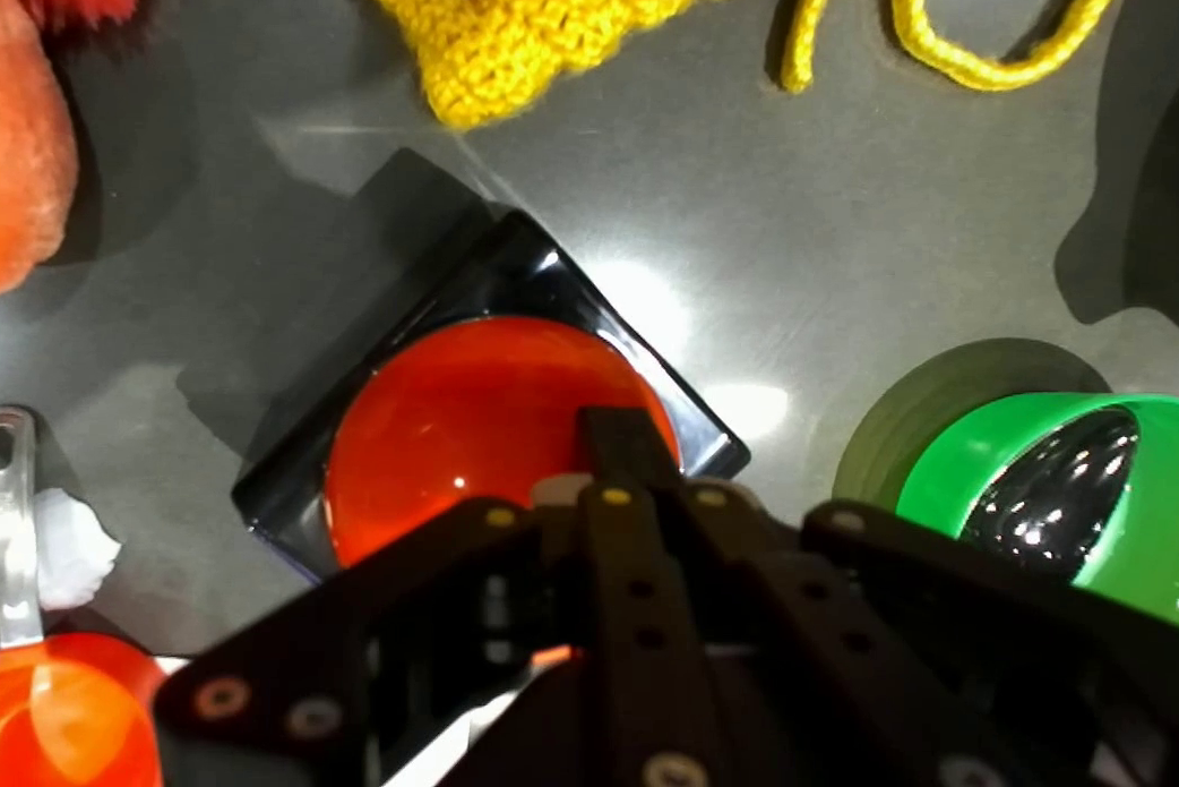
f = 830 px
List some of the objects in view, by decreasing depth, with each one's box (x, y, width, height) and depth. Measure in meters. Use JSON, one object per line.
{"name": "white paper scrap", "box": [34, 488, 87, 122], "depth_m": 0.288}
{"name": "black square bowl", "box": [232, 203, 518, 377], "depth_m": 0.214}

